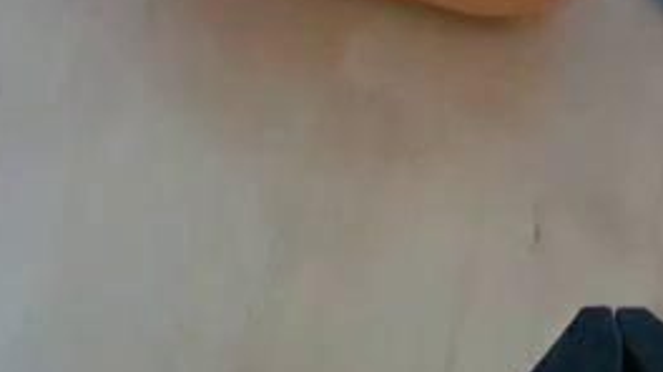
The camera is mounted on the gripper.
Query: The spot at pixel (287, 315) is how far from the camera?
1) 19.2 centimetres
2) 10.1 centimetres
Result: 1
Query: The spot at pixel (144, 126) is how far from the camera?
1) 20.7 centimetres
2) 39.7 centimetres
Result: 1
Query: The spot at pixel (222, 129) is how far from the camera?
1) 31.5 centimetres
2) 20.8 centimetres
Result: 2
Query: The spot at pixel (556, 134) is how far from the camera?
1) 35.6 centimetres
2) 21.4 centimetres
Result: 2
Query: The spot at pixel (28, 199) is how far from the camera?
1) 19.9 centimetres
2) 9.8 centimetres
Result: 1
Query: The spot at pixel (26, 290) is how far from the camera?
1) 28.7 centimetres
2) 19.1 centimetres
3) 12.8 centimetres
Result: 2
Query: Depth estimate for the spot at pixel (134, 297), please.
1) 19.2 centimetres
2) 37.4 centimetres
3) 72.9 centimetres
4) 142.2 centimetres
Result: 1
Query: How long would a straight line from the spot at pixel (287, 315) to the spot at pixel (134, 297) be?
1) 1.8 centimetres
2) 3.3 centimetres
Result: 2
